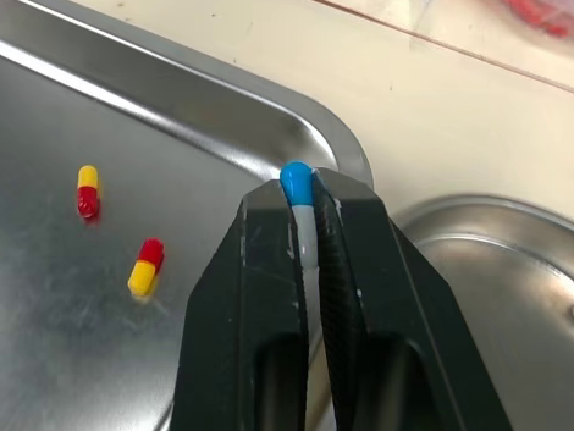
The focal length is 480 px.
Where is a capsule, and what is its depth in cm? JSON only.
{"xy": [145, 271], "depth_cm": 16.1}
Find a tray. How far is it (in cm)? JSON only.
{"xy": [10, 341], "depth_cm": 15.0}
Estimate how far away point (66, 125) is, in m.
0.206
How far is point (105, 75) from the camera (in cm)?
21.8
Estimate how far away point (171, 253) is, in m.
0.171
